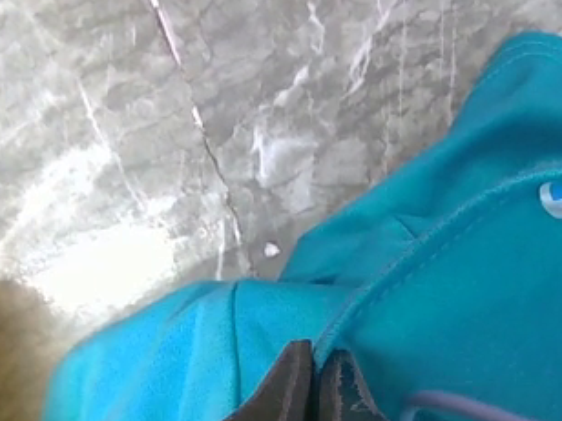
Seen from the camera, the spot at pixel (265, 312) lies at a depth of 20.4 centimeters.
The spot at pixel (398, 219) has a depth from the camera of 24.8 centimeters.
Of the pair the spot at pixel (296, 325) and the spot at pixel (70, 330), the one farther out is the spot at pixel (70, 330).
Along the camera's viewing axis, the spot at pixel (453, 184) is 24.9 centimeters out.
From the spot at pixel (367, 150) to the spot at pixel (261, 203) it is 4.4 centimeters.
